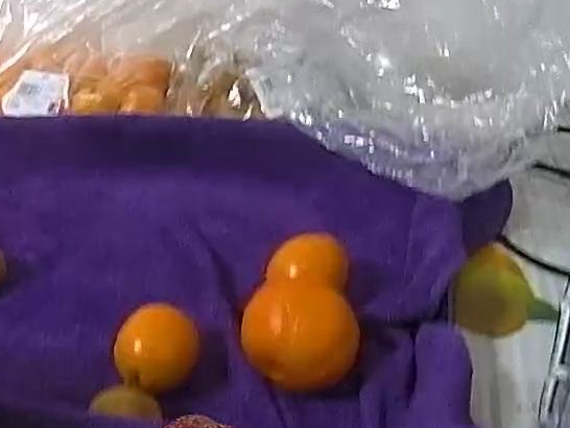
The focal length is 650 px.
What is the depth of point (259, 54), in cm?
36.7
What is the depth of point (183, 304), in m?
0.282
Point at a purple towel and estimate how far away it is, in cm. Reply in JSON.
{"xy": [108, 217], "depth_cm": 34.3}
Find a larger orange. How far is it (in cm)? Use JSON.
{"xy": [299, 330], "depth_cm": 22.0}
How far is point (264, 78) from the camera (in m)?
0.367
